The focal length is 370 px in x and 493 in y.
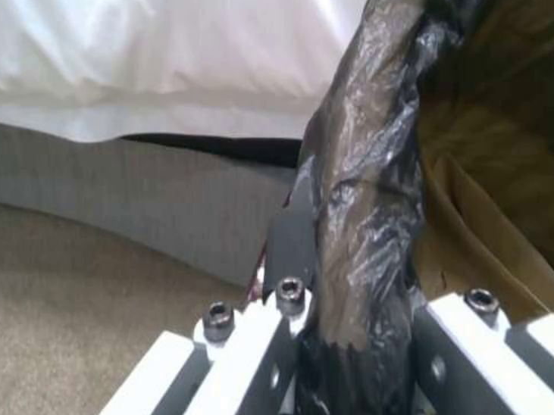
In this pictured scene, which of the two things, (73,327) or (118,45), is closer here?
(118,45)

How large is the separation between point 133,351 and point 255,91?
1.156 feet

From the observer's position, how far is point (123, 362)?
507 mm

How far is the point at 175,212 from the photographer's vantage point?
0.536 metres

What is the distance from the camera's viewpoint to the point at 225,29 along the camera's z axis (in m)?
0.279

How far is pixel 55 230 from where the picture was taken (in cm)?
59.3

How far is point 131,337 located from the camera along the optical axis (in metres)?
0.525

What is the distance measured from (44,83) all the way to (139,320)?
317 mm

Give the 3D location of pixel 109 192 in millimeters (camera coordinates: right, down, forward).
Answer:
(-241, -17, 539)

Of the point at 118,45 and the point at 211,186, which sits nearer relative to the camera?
the point at 118,45

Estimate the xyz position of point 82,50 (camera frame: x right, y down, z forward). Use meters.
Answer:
(-0.145, -0.088, 0.275)

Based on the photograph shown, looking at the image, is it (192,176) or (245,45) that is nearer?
(245,45)

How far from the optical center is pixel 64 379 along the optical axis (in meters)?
0.476

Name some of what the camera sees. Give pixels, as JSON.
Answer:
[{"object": "bunched dark bag liner", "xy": [366, 200]}]

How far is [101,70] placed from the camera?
0.284 m

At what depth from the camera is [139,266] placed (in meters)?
0.584

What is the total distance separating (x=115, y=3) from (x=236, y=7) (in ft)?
0.284

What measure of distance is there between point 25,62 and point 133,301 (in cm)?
33.2
